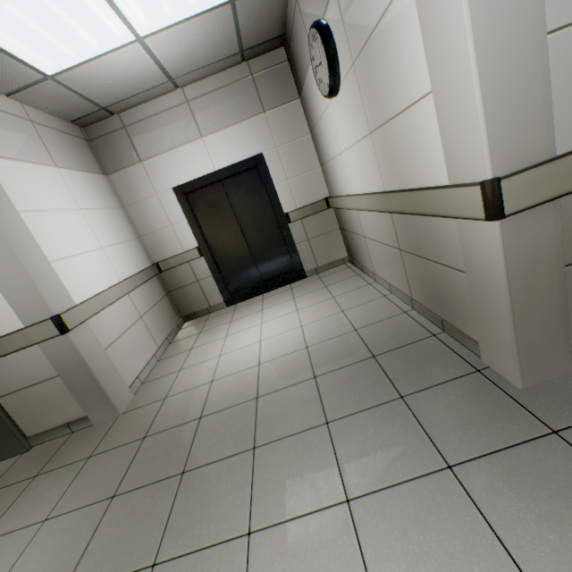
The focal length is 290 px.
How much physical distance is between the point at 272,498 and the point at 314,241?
384cm

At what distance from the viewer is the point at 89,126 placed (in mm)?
4160

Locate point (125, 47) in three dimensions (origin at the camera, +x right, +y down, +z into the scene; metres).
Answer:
(-1.62, -2.40, 2.88)

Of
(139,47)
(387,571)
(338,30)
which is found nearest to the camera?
(387,571)

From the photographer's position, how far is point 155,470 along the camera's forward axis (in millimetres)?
1985

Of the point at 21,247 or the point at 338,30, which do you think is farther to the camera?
the point at 21,247

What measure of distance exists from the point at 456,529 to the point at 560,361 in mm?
1061

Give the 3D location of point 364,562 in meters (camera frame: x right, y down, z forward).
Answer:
(0.31, 1.08, 1.12)

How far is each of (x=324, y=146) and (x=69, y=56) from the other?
9.23 feet

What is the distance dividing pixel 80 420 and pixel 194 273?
258cm

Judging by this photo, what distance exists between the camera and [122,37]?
273 cm

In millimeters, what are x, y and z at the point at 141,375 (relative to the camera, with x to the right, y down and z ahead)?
(-1712, 1065, 3393)

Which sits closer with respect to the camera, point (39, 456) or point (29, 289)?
point (29, 289)

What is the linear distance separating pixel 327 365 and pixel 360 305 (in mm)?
1060

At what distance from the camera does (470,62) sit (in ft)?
3.70

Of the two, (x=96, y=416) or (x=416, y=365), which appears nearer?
(x=416, y=365)

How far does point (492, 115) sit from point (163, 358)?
4.03 m

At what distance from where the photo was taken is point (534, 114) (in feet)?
3.88

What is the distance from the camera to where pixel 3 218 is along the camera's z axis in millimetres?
2377

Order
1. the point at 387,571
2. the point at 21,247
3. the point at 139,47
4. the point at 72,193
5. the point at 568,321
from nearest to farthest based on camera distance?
the point at 387,571 < the point at 568,321 < the point at 21,247 < the point at 139,47 < the point at 72,193

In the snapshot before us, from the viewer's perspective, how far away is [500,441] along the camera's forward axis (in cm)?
136

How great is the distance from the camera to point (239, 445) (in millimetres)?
1920

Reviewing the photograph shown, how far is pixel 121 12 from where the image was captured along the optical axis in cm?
248
